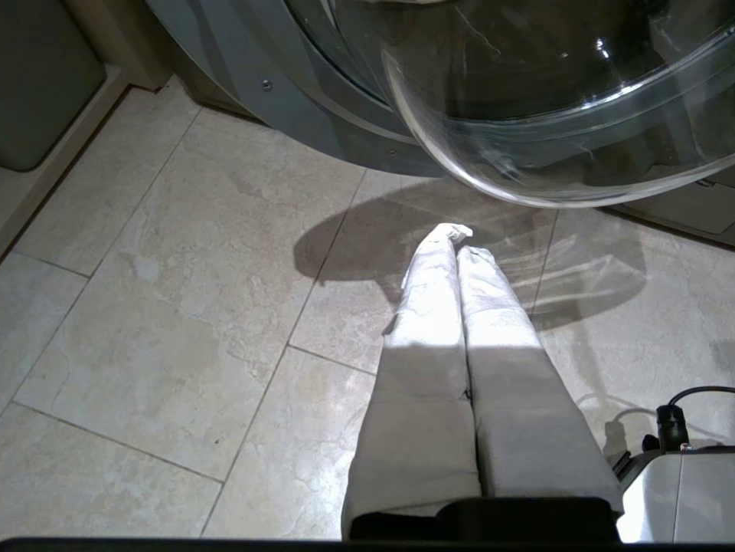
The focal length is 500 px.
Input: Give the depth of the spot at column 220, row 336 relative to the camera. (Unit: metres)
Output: ~0.760 m.
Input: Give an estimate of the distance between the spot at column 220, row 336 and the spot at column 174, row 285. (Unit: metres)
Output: ~0.118 m.
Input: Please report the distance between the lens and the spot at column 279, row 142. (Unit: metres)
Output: ~0.907 m.
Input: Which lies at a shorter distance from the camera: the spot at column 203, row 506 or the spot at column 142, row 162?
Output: The spot at column 203, row 506.
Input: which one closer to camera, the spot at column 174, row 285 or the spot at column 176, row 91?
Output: The spot at column 174, row 285.
